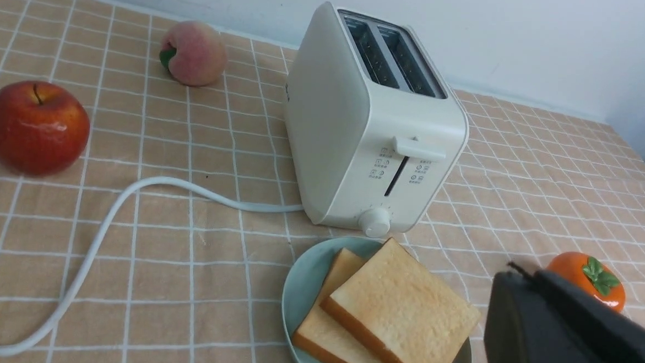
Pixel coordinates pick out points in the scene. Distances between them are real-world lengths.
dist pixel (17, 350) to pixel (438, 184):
36.7 centimetres
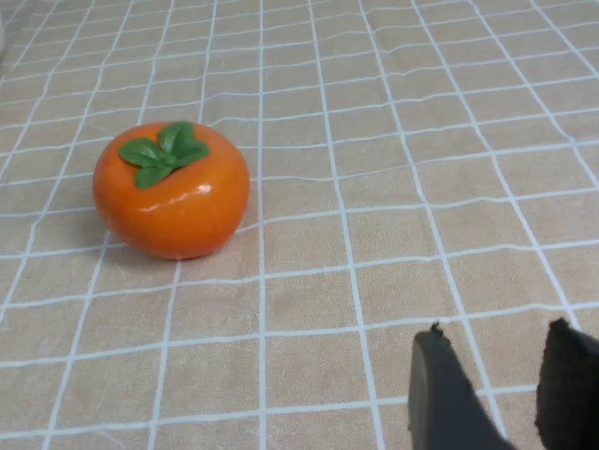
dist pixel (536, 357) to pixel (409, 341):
5.5 centimetres
